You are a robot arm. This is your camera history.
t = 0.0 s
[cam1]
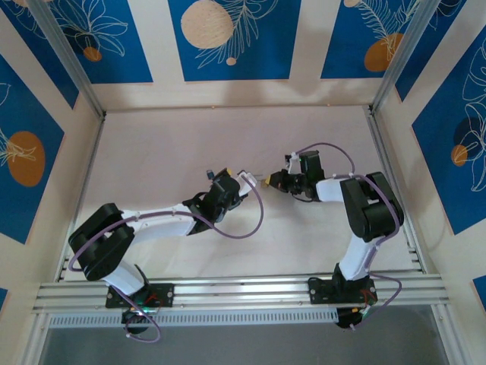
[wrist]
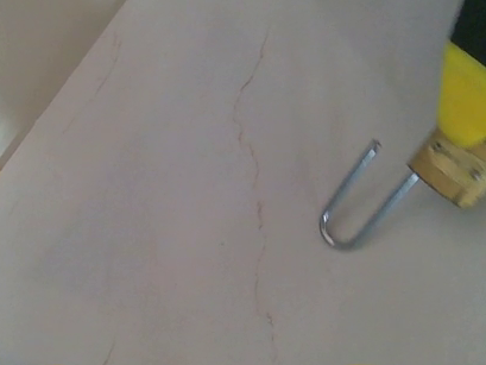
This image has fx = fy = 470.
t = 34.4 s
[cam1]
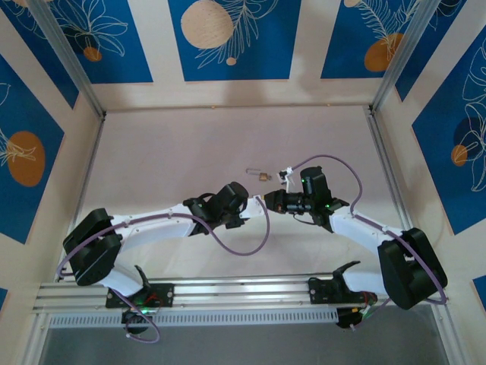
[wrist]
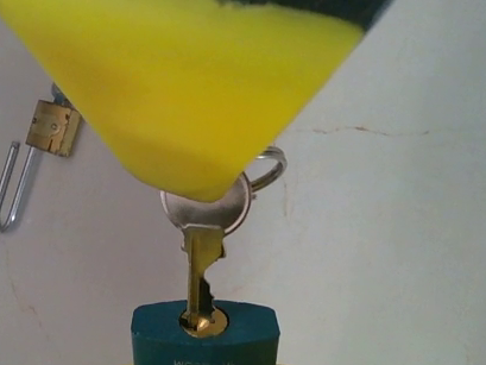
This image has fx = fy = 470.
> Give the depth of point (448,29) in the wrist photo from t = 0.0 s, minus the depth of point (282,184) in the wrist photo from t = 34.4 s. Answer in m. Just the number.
0.061
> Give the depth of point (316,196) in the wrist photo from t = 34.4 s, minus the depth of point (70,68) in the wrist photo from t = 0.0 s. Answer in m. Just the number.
-0.301
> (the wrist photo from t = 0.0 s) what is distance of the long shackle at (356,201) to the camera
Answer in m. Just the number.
0.237
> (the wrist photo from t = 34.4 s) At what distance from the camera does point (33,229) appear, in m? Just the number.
0.248
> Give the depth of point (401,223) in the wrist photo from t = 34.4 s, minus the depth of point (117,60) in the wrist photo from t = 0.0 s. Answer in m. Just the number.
-0.259
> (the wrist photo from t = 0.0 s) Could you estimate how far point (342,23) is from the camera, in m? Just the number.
0.299
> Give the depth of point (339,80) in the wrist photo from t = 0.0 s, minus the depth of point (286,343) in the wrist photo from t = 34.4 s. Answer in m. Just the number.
0.097
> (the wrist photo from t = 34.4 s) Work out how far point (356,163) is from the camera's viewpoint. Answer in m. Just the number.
0.185
